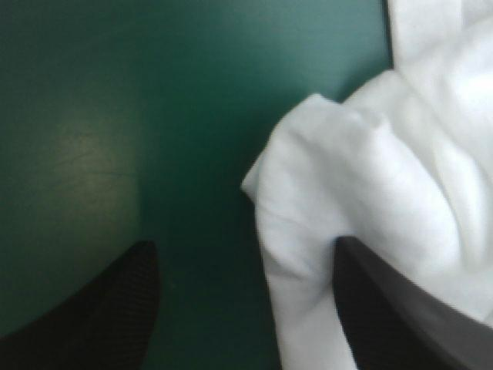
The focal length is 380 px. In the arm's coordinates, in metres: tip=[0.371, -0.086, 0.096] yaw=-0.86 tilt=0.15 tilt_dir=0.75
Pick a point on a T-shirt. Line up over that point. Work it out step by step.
T-shirt: at (370, 177)
Going straight down, the gripper lands at: (248, 248)
Gap right in the image: about 0.035 m
Gap up in the image: about 0.030 m
Image right, in the arm's axes = (cos(yaw), sin(yaw)) = (cos(-0.86), sin(-0.86)) = (0.652, -0.758)
Image up, in the arm's axes = (-sin(yaw), cos(yaw)) = (0.758, 0.652)
Move = gap right * image right + gap up * image up = 0.035 * (0.652, -0.758) + 0.030 * (0.758, 0.652) = (0.046, -0.007) m
Target = tip + move = (0.371, -0.086) + (0.046, -0.007) = (0.417, -0.093) m
Distance to move = sqrt(0.046^2 + (-0.007)^2) = 0.047 m
Already lined up (within 0.02 m)? 0.047 >= 0.02, so no
